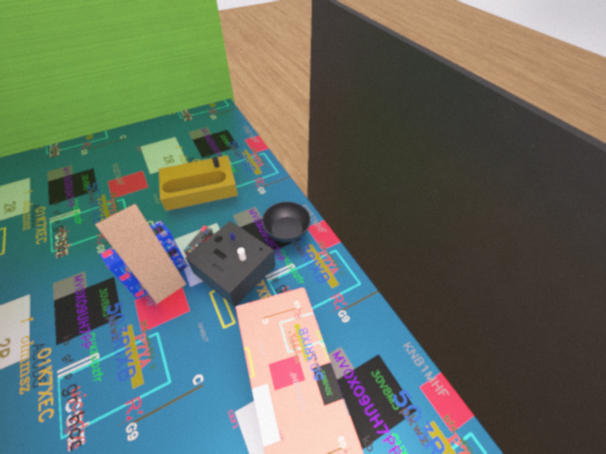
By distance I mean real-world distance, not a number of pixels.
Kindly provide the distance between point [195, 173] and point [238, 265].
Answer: 28.5 cm
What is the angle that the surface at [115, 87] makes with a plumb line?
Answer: 0°
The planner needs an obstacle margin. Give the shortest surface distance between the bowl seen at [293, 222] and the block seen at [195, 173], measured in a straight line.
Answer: 10.4 cm
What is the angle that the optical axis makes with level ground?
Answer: 51°
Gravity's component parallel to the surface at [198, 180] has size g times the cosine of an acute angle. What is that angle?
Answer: 1°
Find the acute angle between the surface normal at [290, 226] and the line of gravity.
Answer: 0°
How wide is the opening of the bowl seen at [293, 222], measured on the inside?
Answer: 9.4 cm
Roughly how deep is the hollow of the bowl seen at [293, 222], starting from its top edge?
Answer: 3.0 cm
